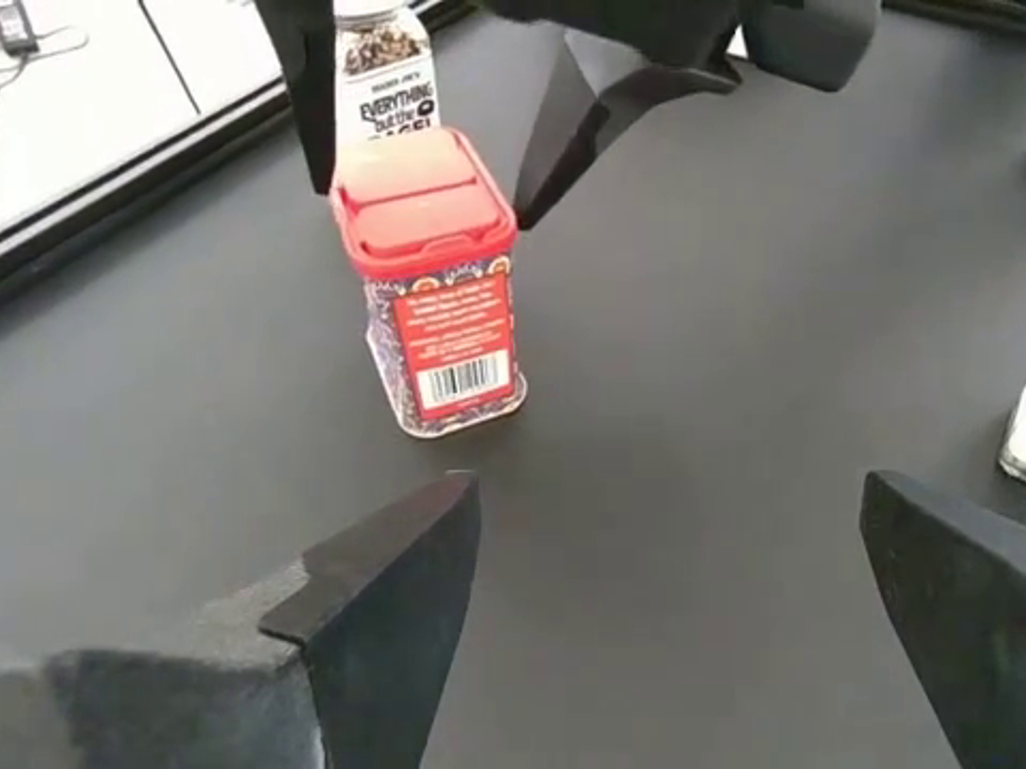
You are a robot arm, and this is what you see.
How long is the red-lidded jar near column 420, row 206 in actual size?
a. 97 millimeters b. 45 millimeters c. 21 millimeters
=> a
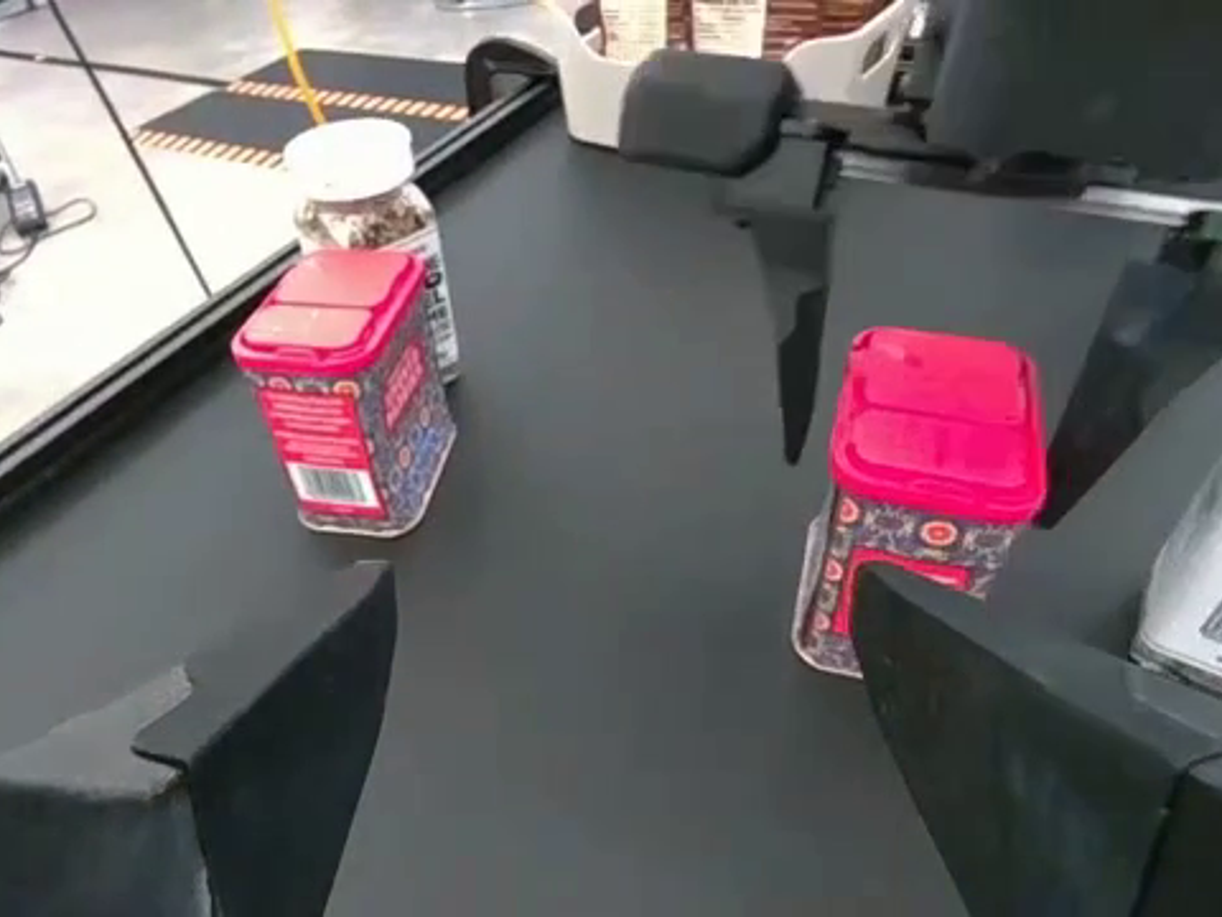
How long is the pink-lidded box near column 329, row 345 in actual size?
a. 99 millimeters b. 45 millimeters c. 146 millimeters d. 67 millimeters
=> a
